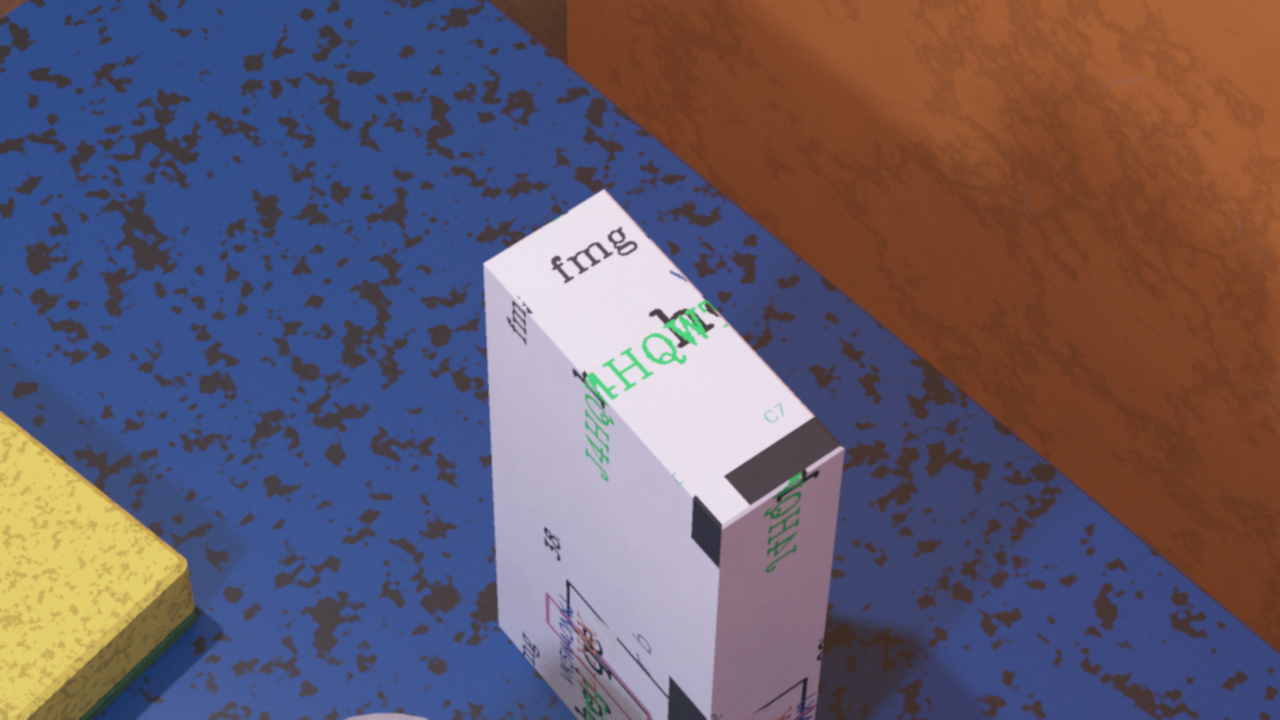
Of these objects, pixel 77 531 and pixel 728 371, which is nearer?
pixel 728 371

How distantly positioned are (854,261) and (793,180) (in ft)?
0.13

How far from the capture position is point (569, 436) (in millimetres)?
919

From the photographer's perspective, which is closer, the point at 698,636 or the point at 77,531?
the point at 698,636

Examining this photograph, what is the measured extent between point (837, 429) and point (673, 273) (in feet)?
0.67

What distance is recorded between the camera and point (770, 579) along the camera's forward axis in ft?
2.96

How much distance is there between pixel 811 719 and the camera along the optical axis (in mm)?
991

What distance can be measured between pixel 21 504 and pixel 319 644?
9.3 centimetres

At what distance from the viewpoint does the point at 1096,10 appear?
46.98 inches

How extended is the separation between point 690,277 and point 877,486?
9.1 cm

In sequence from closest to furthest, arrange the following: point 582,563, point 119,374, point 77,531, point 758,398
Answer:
point 758,398
point 582,563
point 77,531
point 119,374

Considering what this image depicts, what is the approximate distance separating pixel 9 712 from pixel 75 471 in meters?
0.08

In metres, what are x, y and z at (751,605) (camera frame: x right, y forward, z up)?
(0.027, 0.908, -0.060)

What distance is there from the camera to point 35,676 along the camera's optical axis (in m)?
1.01

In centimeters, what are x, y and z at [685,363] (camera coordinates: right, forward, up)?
(1.1, 88.8, -0.1)

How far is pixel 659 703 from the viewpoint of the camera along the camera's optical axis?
0.97 metres

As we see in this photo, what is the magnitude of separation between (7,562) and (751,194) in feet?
1.62

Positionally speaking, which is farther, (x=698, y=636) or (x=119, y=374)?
(x=119, y=374)

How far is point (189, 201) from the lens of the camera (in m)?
1.14

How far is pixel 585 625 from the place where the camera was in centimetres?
99.0

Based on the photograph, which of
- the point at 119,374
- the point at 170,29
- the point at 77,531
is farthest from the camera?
the point at 170,29

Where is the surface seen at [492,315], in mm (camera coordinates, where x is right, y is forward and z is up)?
(-37, 919, 11)

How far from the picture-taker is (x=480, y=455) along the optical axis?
3.572 feet
